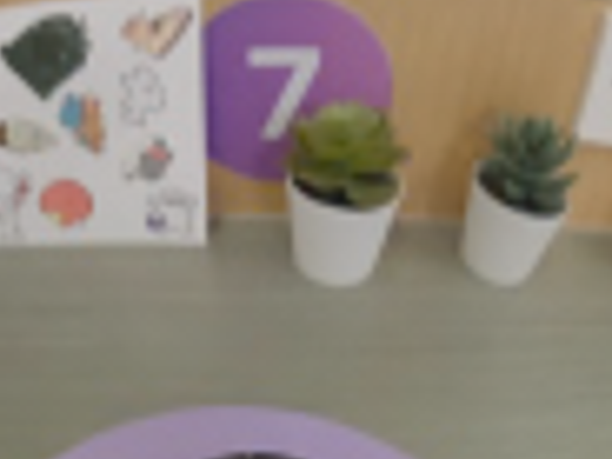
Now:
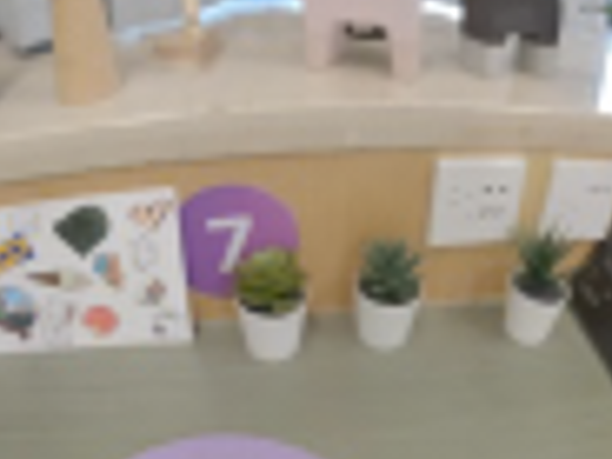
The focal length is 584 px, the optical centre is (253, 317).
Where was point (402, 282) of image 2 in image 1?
[545, 183]
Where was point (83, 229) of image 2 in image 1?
[46, 53]
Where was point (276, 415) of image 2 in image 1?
[340, 378]
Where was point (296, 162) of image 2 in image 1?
out of view
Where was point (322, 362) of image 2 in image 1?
[411, 296]
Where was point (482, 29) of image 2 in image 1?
out of view
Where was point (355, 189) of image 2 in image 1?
[488, 32]
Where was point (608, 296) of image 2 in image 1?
out of view
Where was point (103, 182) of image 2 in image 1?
out of view
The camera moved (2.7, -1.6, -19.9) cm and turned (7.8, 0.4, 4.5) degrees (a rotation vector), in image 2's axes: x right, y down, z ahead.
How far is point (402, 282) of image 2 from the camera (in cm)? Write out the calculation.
In image 1: (545, 183)
Lens distortion: too large to triangulate
Depth ≈ 49.9 cm
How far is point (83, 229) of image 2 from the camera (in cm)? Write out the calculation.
In image 1: (46, 53)
Lens distortion: too large to triangulate
Depth ≈ 49.0 cm
